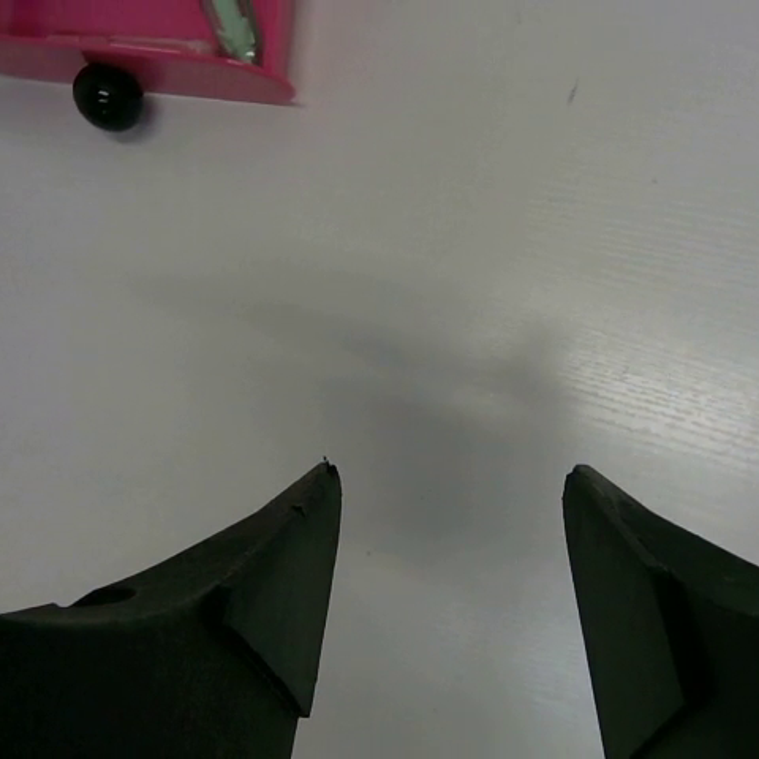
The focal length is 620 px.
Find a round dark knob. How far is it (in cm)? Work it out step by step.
Pixel: (106, 94)
Endpoints: (75, 97), (141, 97)
Size in the image = 141 − 75 = 66 px
Physical size ≈ 2.9 cm
Distance = focal length × physical size ÷ size in the image = 620 × 2.9 ÷ 66 = 27.2 cm
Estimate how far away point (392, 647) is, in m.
0.313
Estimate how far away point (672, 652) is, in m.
0.075
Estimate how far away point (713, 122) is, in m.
0.288
